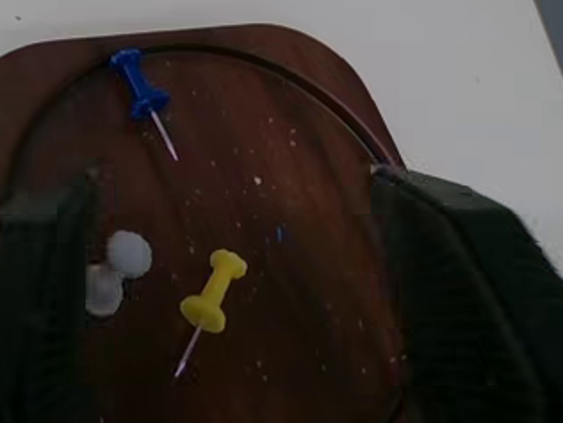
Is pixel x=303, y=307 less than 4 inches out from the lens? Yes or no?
no
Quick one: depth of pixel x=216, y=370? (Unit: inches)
around 5.0 inches
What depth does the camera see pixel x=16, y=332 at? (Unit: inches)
around 2.5 inches
